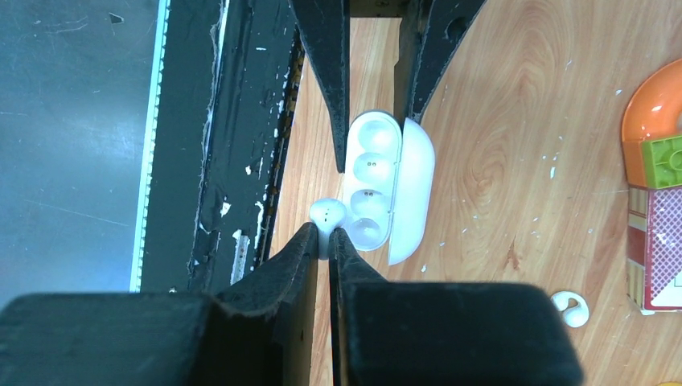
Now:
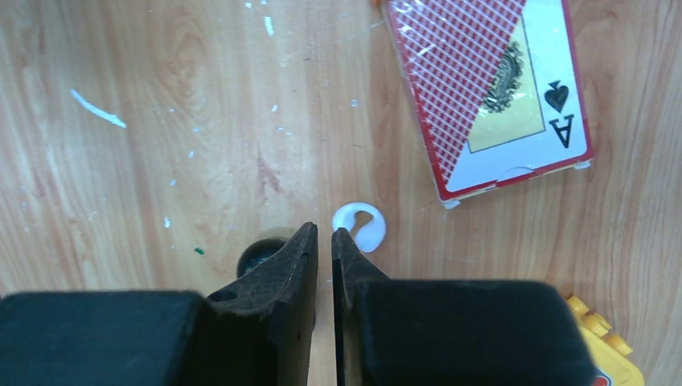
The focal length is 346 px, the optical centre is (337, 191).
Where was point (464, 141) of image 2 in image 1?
[672, 278]
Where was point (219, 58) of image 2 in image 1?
[511, 180]
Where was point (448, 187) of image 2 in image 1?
[652, 303]
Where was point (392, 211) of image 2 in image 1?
[591, 303]
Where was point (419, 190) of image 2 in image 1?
[614, 295]
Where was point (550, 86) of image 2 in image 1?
out of view
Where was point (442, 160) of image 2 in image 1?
[654, 285]
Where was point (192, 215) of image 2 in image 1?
[445, 268]
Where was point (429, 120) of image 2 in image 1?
[653, 260]
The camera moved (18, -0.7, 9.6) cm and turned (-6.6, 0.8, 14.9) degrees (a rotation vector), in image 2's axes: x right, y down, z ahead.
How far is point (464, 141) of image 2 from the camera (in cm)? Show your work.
In image 1: (672, 278)
Lens distortion: small
With the camera's turn undone = (672, 278) rotated by (6.6, -0.8, -14.9) degrees = (666, 150)
Parallax in x = 666 − 464 = 202 px
Pixels from centre = 666 − 337 = 329 px
Depth = (focal length × move right − pixels from centre × move ahead) / parallax = (346 × 18 − 329 × 9.6) / 202 = (6228 − 3158.4) / 202 = 3069.6 / 202 = 15.2 cm
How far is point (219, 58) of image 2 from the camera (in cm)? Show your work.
In image 1: (511, 180)
Lens distortion: small
With the camera's turn undone = (511, 180) rotated by (6.6, -0.8, -14.9) degrees = (494, 96)
Parallax in x = 494 − 219 = 275 px
Pixels from centre = 494 − 337 = 157 px
Depth = (focal length × move right − pixels from centre × move ahead) / parallax = (346 × 18 − 157 × 9.6) / 275 = (6228 − 1507.2) / 275 = 4720.8 / 275 = 17.2 cm
